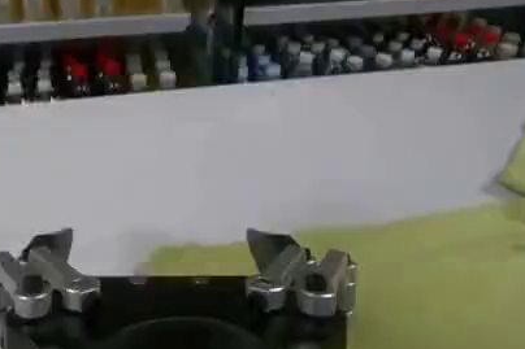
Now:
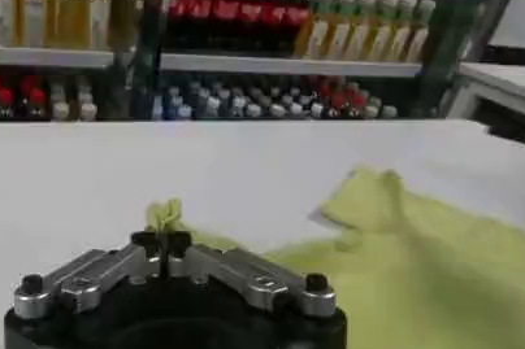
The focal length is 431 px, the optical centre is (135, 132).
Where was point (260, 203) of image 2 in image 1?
[397, 176]
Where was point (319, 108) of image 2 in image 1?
[436, 52]
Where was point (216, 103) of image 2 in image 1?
[309, 58]
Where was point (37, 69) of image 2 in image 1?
[110, 40]
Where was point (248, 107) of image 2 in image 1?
[348, 59]
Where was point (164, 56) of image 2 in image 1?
[247, 11]
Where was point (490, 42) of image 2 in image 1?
out of view
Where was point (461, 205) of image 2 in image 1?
out of view
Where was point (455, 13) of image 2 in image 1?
out of view
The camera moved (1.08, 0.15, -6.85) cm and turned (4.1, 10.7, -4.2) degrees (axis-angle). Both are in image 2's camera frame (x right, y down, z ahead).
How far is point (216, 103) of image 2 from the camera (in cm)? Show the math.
Same point in image 1: (309, 58)
Lens distortion: small
Without the rotation = (309, 58) rotated by (-4.1, -10.7, 4.2) degrees = (223, 102)
Disparity in x = 223 - 216 = 7 px, too small to triangulate
Depth: about 119.5 cm
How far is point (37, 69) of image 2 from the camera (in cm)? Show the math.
Same point in image 1: (110, 40)
Lens distortion: small
Without the rotation = (110, 40) rotated by (-4.1, -10.7, 4.2) degrees = (34, 65)
Disparity in y = 65 - 69 = -4 px, too small to triangulate
Depth: about 118.7 cm
